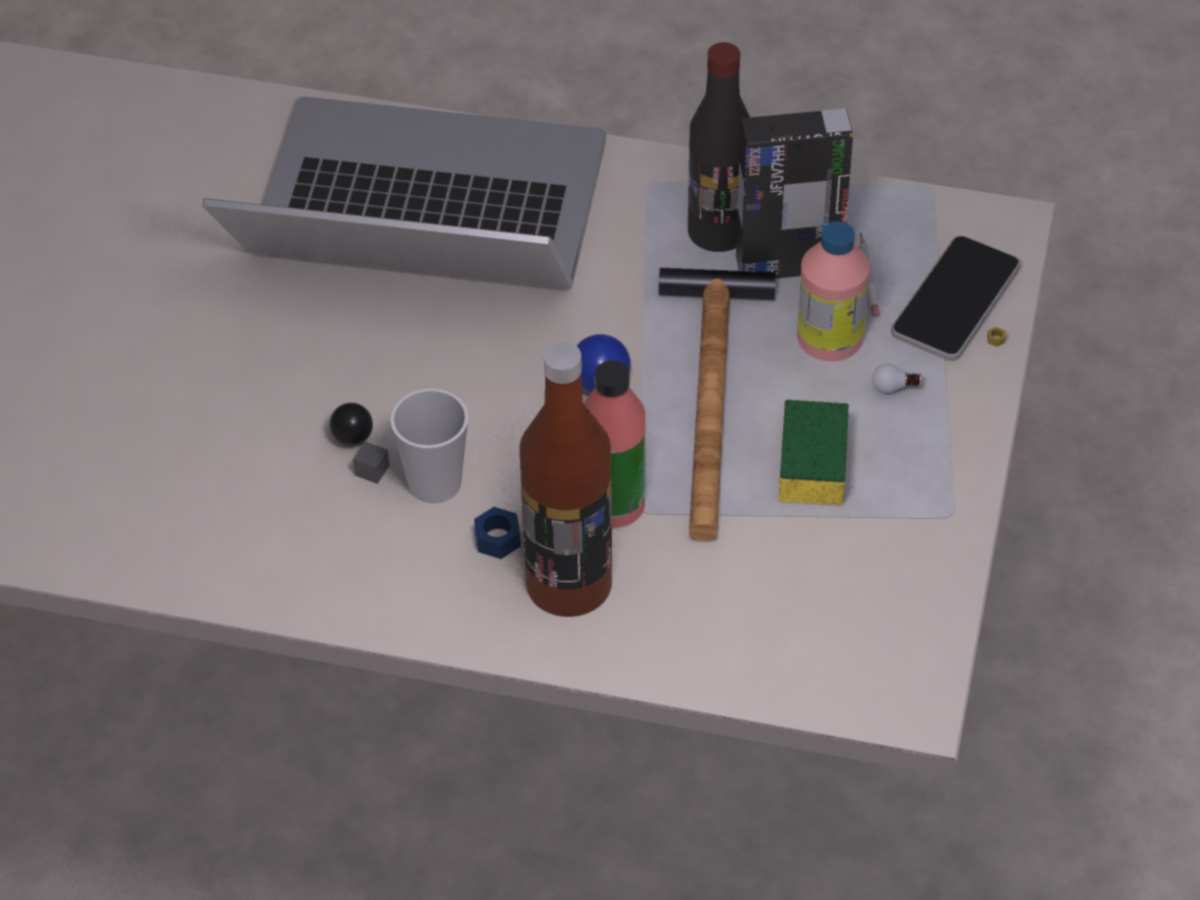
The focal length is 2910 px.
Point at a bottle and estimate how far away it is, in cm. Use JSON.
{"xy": [622, 437], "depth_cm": 249.7}
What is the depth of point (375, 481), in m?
2.626
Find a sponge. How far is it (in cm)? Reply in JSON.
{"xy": [814, 452], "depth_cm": 259.3}
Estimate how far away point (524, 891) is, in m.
3.082
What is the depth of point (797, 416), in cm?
262.0
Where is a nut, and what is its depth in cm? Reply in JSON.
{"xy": [493, 523], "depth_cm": 258.6}
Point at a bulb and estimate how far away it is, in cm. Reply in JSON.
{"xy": [893, 378], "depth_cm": 266.9}
